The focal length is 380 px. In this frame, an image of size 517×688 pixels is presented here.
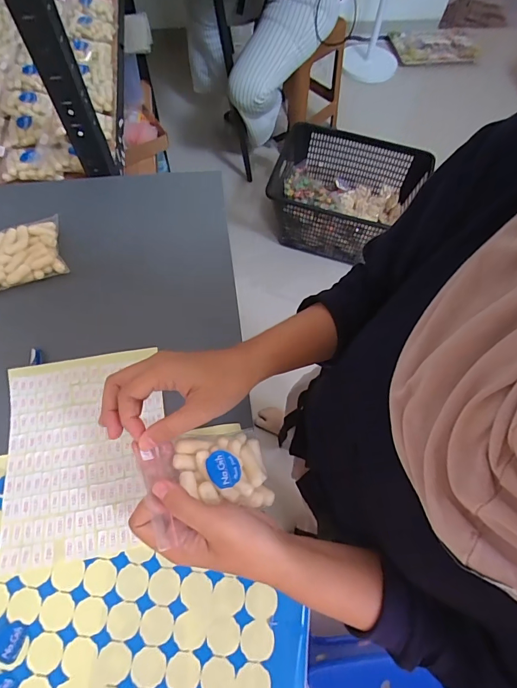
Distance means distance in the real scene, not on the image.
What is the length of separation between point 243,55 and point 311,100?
583 millimetres

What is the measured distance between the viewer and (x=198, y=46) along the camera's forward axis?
5.610 feet

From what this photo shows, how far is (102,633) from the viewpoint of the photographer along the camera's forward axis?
33.2 cm

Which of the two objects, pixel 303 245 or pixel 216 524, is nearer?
pixel 216 524

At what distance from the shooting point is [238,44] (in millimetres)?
2182

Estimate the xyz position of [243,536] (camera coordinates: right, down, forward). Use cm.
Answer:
(-1.0, 12.8, 25.0)

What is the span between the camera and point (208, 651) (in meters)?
0.328

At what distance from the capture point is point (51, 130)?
2.031 feet

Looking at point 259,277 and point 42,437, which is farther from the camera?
point 259,277

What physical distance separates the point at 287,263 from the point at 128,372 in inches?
65.53

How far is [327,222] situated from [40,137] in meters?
1.035

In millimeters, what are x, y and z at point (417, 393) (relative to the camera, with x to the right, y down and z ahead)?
(103, 32, 242)

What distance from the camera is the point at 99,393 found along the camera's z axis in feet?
1.399

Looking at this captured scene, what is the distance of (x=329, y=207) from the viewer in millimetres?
1643

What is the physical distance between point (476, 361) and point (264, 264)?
1704 mm

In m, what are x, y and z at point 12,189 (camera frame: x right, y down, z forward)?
(-0.388, -0.245, 0.594)

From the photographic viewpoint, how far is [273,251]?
183.8 centimetres

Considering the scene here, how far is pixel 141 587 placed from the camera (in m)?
0.346

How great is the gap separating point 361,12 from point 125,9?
5.286 feet

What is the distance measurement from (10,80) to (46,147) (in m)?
0.215

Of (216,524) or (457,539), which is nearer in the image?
(457,539)

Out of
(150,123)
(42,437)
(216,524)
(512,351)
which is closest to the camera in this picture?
(512,351)

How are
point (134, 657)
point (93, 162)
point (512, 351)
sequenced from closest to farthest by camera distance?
point (512, 351), point (134, 657), point (93, 162)
